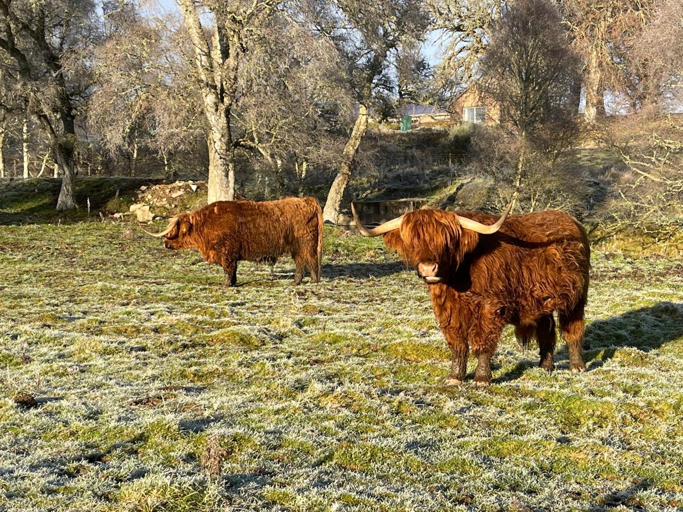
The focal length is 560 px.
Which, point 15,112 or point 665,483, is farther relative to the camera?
point 15,112

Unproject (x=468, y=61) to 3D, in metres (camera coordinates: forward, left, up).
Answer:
(23.61, -5.31, 8.14)

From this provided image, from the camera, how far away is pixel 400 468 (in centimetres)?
402

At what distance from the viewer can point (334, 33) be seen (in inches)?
774

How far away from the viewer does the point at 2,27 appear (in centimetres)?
2044

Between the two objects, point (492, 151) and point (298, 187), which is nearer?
point (492, 151)

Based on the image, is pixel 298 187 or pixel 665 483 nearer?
pixel 665 483

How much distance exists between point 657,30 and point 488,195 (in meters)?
11.1

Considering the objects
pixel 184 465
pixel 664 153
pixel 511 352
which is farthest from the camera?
pixel 664 153

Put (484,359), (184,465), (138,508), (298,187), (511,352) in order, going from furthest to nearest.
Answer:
(298,187)
(511,352)
(484,359)
(184,465)
(138,508)

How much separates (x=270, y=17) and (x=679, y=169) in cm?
1264

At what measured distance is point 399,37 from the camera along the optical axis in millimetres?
20734

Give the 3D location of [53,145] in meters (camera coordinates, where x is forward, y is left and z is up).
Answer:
(21.56, 11.03, 4.24)

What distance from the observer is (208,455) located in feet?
12.6

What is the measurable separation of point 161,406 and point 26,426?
1049 mm

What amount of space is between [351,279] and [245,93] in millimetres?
7688

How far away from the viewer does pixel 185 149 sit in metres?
30.1

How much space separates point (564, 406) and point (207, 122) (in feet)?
57.2

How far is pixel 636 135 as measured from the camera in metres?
18.3

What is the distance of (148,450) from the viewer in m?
4.07

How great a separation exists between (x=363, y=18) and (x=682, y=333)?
15.3 m

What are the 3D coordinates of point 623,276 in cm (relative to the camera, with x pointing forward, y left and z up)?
(1412, -707, -51)

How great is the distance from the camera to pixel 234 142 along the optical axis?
19.0 metres
